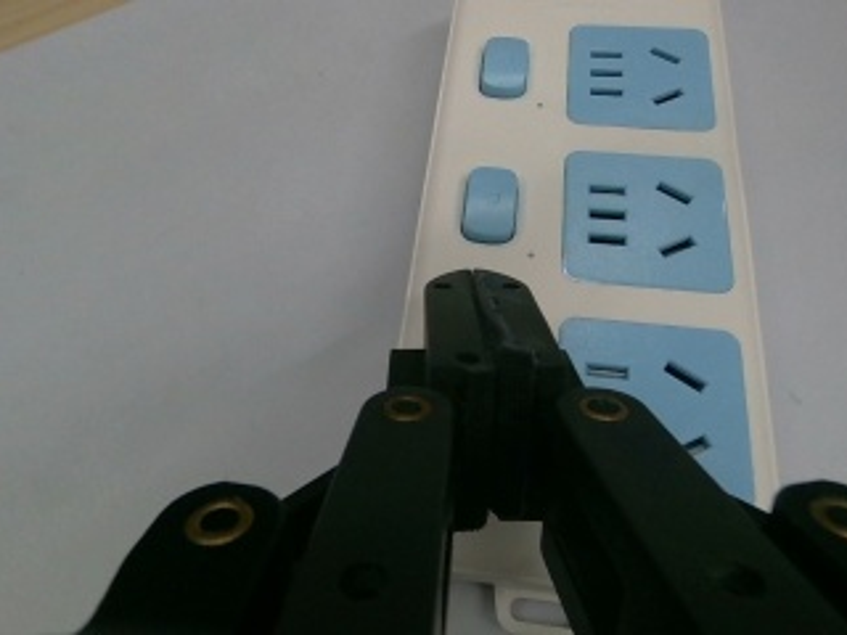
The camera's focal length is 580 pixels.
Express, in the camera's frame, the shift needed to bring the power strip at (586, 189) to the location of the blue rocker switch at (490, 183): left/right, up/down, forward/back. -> left by 2.1 cm, up by 0.1 cm, back by 0.1 cm
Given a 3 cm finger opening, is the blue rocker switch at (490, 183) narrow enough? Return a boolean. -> true
